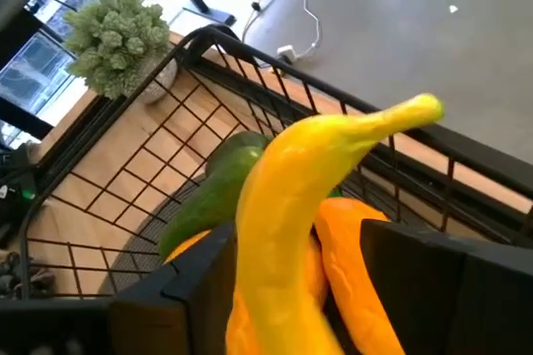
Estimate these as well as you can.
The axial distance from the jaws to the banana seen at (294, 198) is 0.9 inches.
